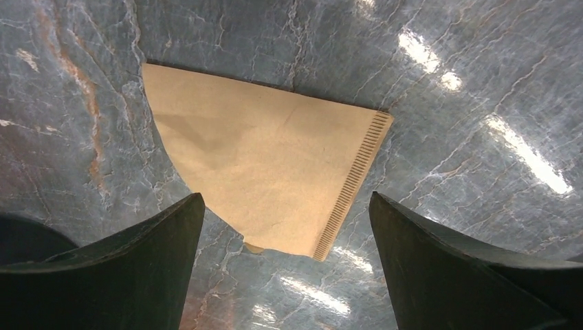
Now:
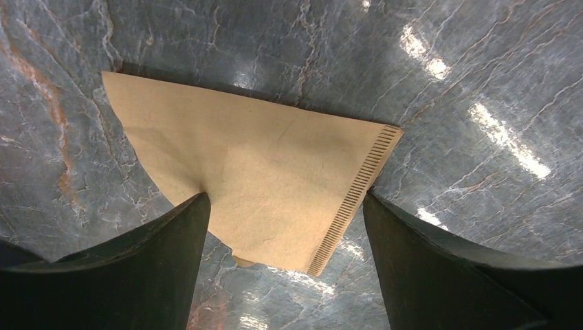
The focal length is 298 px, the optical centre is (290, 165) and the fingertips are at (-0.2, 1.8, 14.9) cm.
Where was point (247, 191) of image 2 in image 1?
[257, 174]
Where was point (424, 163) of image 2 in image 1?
[404, 149]
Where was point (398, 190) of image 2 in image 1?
[383, 175]
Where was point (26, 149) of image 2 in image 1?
[65, 137]
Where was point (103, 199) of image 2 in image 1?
[125, 184]
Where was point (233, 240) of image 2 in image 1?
[244, 226]
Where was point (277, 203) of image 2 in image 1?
[284, 185]
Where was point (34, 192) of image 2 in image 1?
[68, 177]
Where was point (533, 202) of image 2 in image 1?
[510, 187]
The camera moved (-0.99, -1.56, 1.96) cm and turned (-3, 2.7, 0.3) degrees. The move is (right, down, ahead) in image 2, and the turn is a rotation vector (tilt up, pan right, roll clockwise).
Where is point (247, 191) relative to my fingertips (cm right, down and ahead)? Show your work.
In image 1: (257, 174)
Lens distortion: small
Without the rotation = (257, 174) rotated by (3, -2.7, -0.3) degrees = (243, 159)
Shift in y = 159 - 191 = -32 px
Pixels from centre = 159 - 165 = -6 px
Depth = (focal length * move down - pixels from centre * move ahead) / shift = (298 * (-1.56) - (-6) * 1.96) / (-32) = (-464.88 - (-11.76)) / (-32) = -453.12 / (-32) = 14.2 cm
Right of the camera = (x - centre x) * depth / focal length = (247 - 290) * 14.2 / 298 = -2.0 cm
Down from the camera = (y - centre y) * depth / focal length = (191 - 165) * 14.2 / 298 = 1.2 cm
From the fingertips = (right, down, depth) - fingertips = (-2.0, 1.2, 14.2) - (-0.2, 1.8, 14.9) = (-1.8, -0.6, -0.7) cm
Between the fingers? yes
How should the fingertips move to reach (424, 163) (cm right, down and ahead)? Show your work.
In image 1: (404, 149)
Lens distortion: small
Without the rotation = (404, 149) rotated by (3, -2.7, -0.3) degrees = (388, 133)
Shift in x = 388 - 424 = -36 px
Pixels from centre = 388 - 290 = 98 px
Depth = (focal length * move right - pixels from centre * move ahead) / shift = (298 * (-0.99) - 98 * 1.96) / (-36) = (-295.02 - 192.08) / (-36) = -487.1 / (-36) = 13.5 cm
Right of the camera = (x - centre x) * depth / focal length = (424 - 290) * 13.5 / 298 = 6.1 cm
Down from the camera = (y - centre y) * depth / focal length = (163 - 165) * 13.5 / 298 = -0.1 cm
From the fingertips = (right, down, depth) - fingertips = (6.1, -0.1, 13.5) - (-0.2, 1.8, 14.9) = (6.3, -1.9, -1.4) cm
Between the fingers? no
